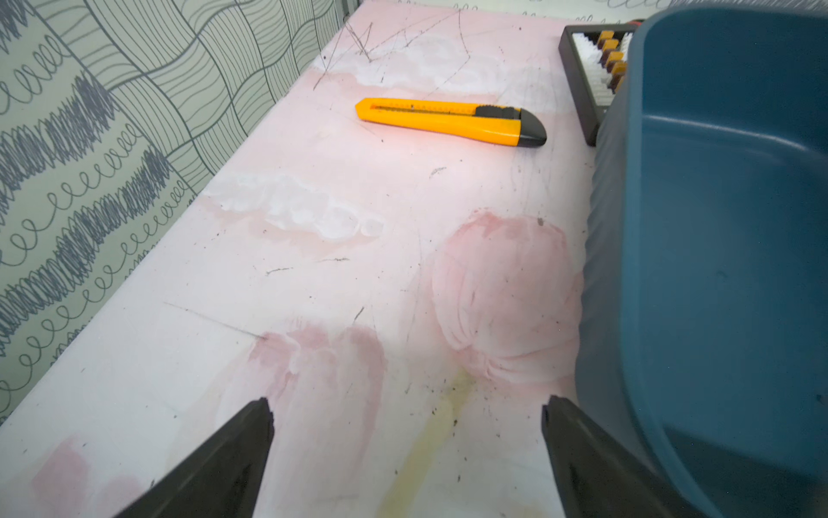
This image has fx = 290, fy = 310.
**Estimate the physical length of the yellow utility knife from the picture. I need it in cm. Reply in plain English.**
My estimate is 15.5 cm.

**i need the depth for the yellow utility knife
I need it in cm. Reply in plain English.**
22.6 cm or so.

**What is the depth value of the dark teal storage box? I need it in cm. Reply in plain English.**
Looks like 13.9 cm.

